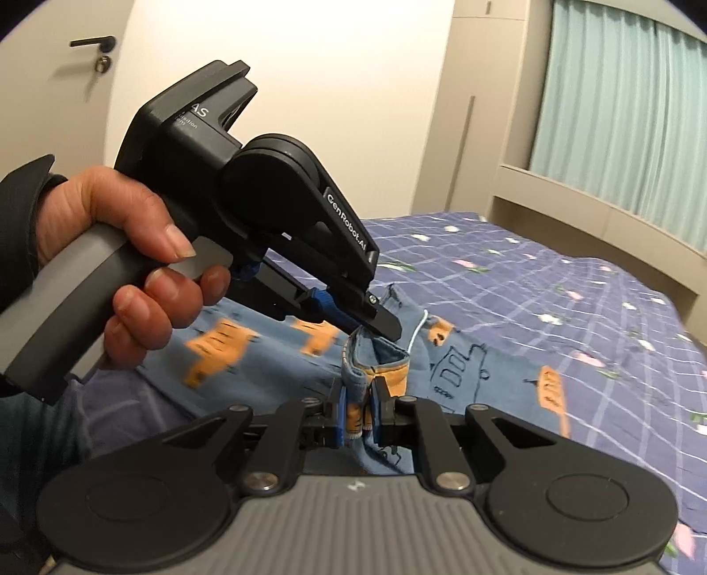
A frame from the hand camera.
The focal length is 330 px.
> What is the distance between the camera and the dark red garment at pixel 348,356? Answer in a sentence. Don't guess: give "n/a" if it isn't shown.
n/a
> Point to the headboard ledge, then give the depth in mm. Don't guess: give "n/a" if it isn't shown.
597,208, 1330 millimeters
